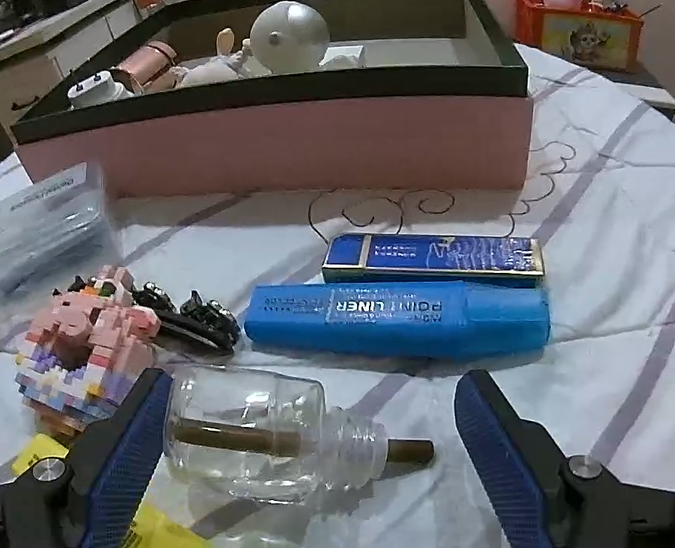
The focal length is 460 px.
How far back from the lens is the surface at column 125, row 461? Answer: 3.0 in
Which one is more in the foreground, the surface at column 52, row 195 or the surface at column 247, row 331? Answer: the surface at column 247, row 331
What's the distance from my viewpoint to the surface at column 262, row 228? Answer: 7.9 in
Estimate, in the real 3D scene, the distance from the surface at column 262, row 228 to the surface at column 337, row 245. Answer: 1.8 in
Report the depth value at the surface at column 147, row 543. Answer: 3.8 in
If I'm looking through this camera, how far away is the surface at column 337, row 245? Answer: 6.7 in
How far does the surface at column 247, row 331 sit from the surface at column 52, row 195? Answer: 5.0 in
